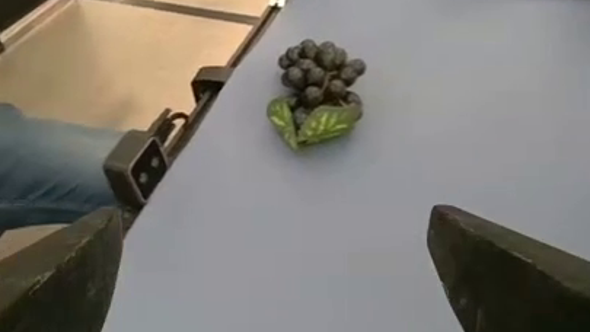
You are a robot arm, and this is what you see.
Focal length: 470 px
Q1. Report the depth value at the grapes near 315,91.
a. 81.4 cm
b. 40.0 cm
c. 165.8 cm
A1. b.

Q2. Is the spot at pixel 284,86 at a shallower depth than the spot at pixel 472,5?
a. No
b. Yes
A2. b.

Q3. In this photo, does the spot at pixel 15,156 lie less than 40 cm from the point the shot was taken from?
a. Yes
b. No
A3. b.

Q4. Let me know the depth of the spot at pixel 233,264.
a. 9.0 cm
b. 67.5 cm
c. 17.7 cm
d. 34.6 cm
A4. d.

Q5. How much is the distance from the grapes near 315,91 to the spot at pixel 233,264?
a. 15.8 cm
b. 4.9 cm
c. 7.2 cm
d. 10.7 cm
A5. a.

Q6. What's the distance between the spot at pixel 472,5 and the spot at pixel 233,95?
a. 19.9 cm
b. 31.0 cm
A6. b.

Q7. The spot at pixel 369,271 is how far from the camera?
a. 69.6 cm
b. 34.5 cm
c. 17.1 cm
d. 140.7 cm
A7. b.

